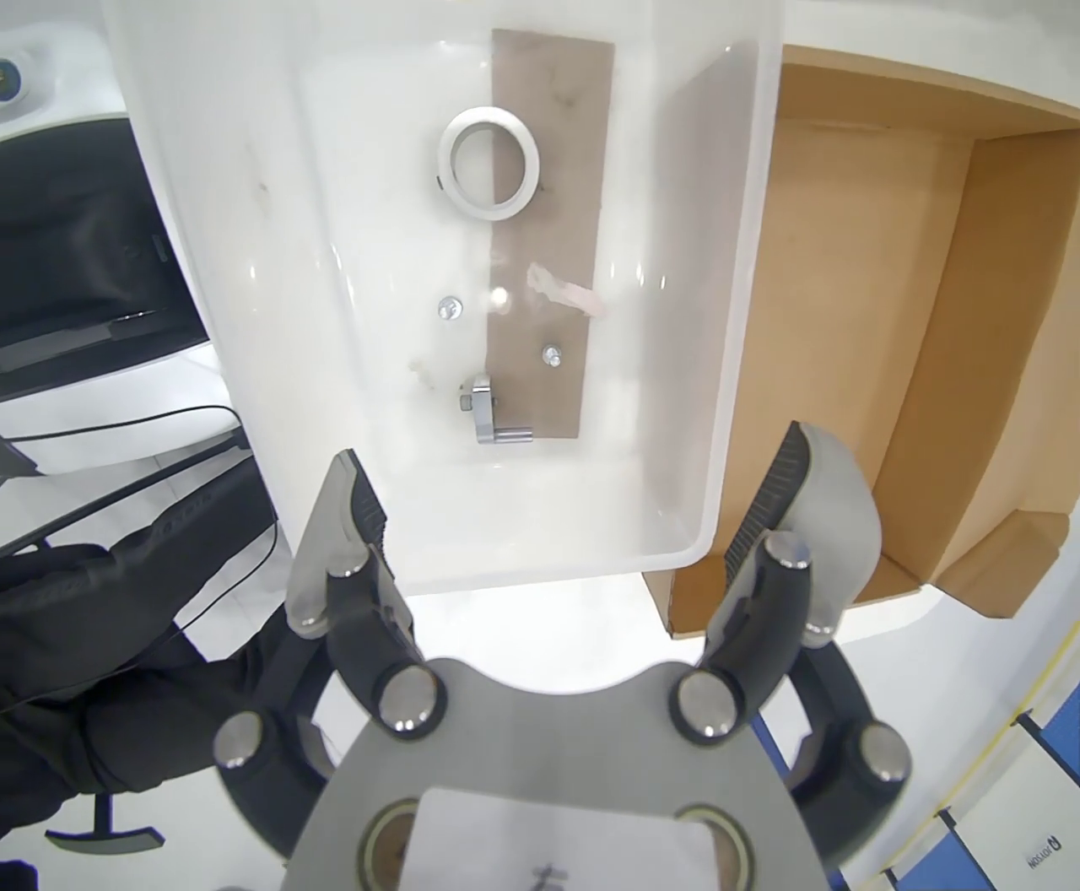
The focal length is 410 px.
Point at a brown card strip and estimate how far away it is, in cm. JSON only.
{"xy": [553, 82], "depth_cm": 19.3}
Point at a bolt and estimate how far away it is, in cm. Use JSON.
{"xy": [448, 307], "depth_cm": 23.0}
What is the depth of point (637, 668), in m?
0.393
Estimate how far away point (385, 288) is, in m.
0.223
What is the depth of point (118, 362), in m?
0.538
